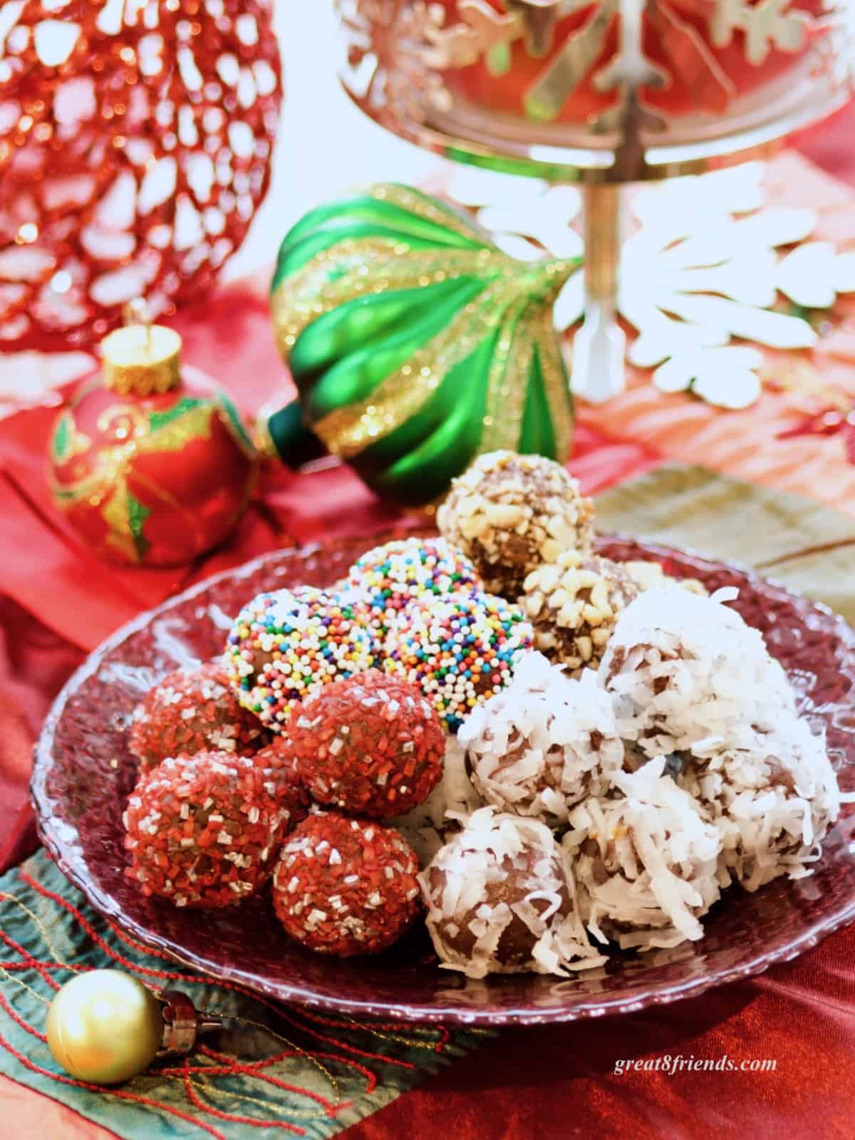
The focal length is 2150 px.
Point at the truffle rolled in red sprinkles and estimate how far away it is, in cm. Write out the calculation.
Position in the image: (202, 830)
Endpoints: (131, 879), (265, 788)
Apparent size = √((265 - 131)² + (879 - 788)²) = 162 px
Physical size ≈ 3.2 cm
Distance = focal length × physical size / apparent size = 2150 × 3.2 / 162 = 42.5 cm
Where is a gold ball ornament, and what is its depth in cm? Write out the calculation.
Position in the image: (105, 1026)
Endpoints: (48, 1037), (162, 1016)
Apparent size = √((162 - 48)² + (1037 - 1016)²) = 116 px
Physical size ≈ 2.3 cm
Distance = focal length × physical size / apparent size = 2150 × 2.3 / 116 = 42.6 cm
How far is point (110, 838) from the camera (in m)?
0.451
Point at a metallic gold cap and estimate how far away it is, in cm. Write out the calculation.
Position in the image: (142, 359)
Endpoints: (104, 366), (180, 353)
Apparent size = √((180 - 104)² + (366 - 353)²) = 77 px
Physical size ≈ 2.1 cm
Distance = focal length × physical size / apparent size = 2150 × 2.1 / 77 = 58.6 cm
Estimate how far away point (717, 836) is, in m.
0.420
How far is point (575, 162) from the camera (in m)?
0.576
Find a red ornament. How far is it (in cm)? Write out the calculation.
Position in the image: (149, 455)
Endpoints: (131, 328), (168, 564)
Apparent size = √((168 - 131)² + (564 - 328)²) = 239 px
Physical size ≈ 6.4 cm
Distance = focal length × physical size / apparent size = 2150 × 6.4 / 239 = 57.6 cm
